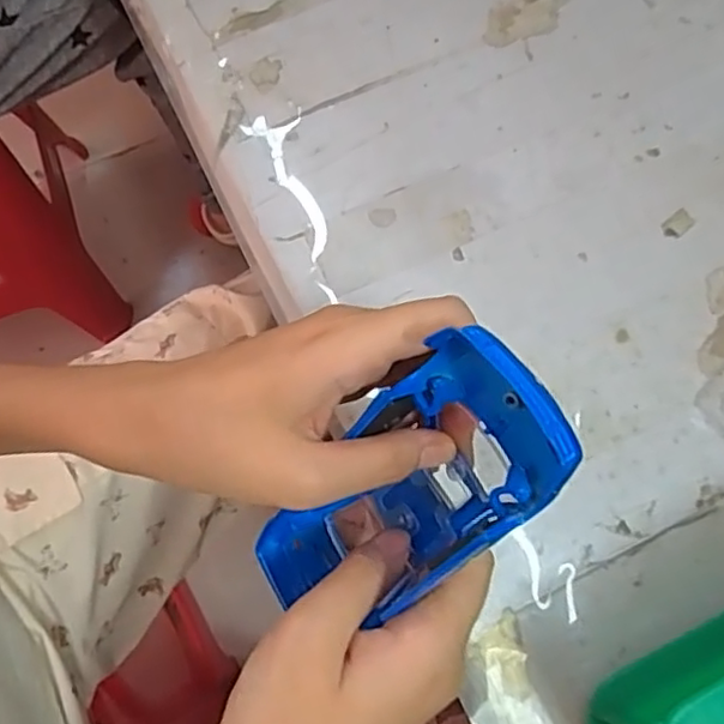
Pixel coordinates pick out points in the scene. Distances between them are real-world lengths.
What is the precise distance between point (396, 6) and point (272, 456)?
285 mm

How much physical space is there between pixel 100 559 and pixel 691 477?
0.372 meters

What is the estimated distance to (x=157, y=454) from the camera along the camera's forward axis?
0.762ft

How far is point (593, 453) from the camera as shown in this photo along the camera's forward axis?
1.091 feet

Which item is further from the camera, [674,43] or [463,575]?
[674,43]

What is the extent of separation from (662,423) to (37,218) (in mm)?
750

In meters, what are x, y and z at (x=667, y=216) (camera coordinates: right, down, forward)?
(0.147, -0.073, 0.367)

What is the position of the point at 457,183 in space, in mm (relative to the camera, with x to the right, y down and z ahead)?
(47, -91, 363)

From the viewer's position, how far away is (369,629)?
0.244 meters

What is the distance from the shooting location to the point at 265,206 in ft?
1.156

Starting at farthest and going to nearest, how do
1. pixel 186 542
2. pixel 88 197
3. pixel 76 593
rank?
pixel 88 197
pixel 186 542
pixel 76 593

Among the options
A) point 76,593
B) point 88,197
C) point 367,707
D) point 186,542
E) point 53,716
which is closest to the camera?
point 367,707

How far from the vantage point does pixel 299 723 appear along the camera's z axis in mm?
224

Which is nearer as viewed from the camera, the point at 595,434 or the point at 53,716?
the point at 595,434

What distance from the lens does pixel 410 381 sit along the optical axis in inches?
9.14

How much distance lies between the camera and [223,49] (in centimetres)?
37.5

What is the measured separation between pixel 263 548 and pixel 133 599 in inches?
12.12

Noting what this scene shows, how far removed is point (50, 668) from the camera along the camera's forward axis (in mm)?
456

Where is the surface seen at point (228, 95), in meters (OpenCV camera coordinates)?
(-0.071, -0.142, 0.365)

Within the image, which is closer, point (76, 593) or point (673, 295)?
point (673, 295)

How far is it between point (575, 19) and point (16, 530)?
464 millimetres

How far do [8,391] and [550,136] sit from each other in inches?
11.28

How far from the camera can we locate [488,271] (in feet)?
1.157
